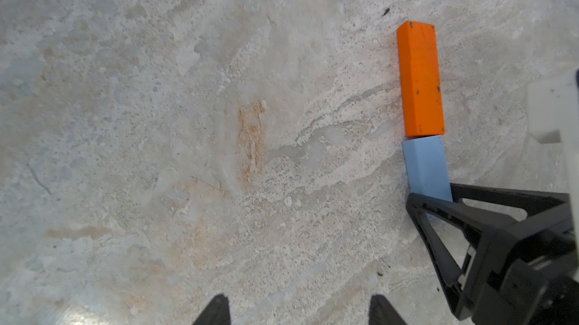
Tell me how far it is between the light blue block at 423,150 and the orange block at 417,49. 0.077 m.
The orange block at 417,49: how wide? 0.032 m.
How long is it, the orange block at 417,49? 0.088 m.
